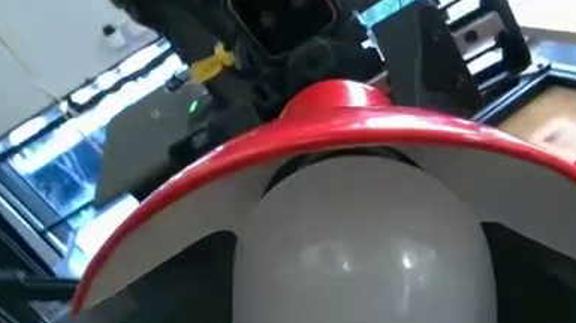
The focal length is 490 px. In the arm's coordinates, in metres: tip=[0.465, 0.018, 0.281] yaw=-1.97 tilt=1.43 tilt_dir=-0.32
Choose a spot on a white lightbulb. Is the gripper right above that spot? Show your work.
White lightbulb: at (367, 265)
Where the gripper would land: (361, 244)
Gap right in the picture ≈ 0.005 m
Gap up in the picture ≈ -0.023 m
Picture right, in the arm's axes = (cos(yaw), sin(yaw)) = (cos(-1.97), sin(-1.97)) = (-0.389, -0.921)
Picture up, in the arm's axes = (-sin(yaw), cos(yaw)) = (0.921, -0.389)
Move = gap right × picture right + gap up × picture up = 0.005 × (-0.389, -0.921) + (-0.023) × (0.921, -0.389) = (-0.023, 0.004) m
New position = tip + move = (0.465, 0.018) + (-0.023, 0.004) = (0.442, 0.022) m
Length of the move = √((-0.023)² + 0.004²) = 0.023 m
Lined up (within 0.02 m)? 0.023 ≥ 0.02, so no
